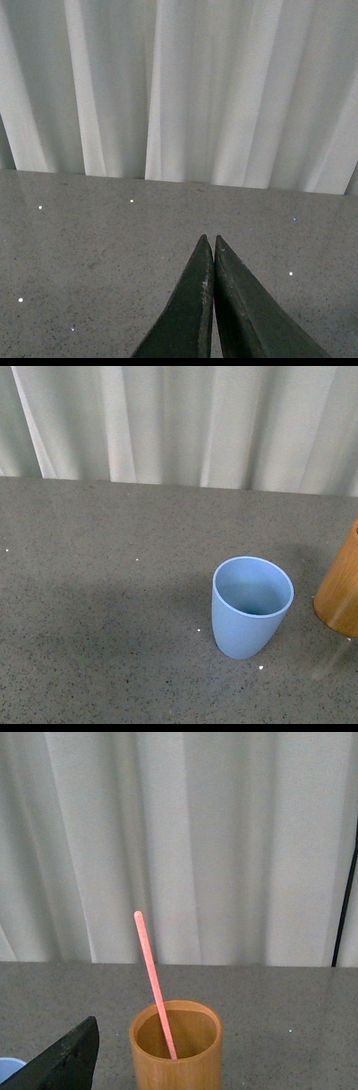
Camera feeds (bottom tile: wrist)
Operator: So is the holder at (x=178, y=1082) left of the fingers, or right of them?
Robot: left
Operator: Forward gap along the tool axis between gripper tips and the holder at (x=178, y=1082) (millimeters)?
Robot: 118 millimeters
